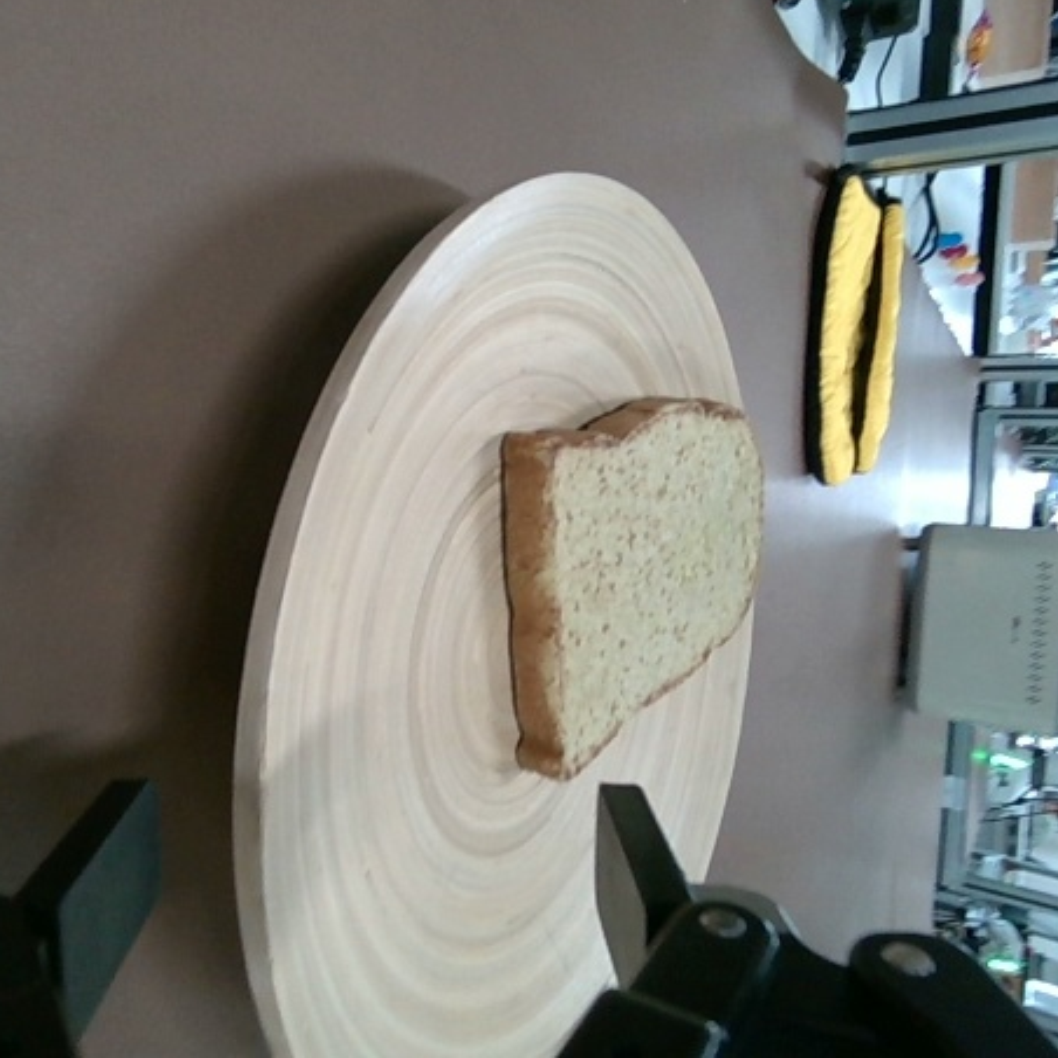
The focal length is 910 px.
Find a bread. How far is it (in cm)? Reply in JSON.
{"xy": [635, 509], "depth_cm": 32.1}
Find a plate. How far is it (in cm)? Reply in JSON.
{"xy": [415, 871], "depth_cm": 25.8}
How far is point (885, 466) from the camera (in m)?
0.972
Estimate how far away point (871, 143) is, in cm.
69.4
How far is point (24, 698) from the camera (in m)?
0.178
